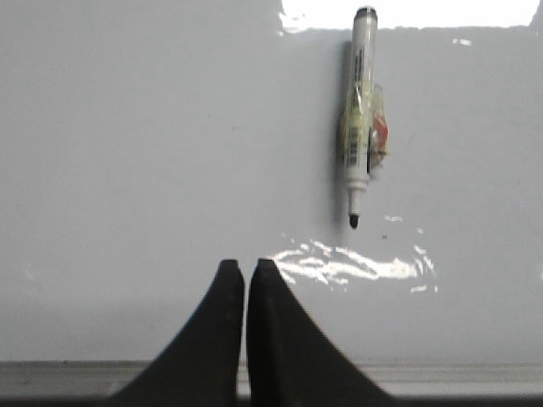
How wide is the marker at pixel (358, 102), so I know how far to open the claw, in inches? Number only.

0.6

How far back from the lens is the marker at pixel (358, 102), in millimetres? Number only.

279

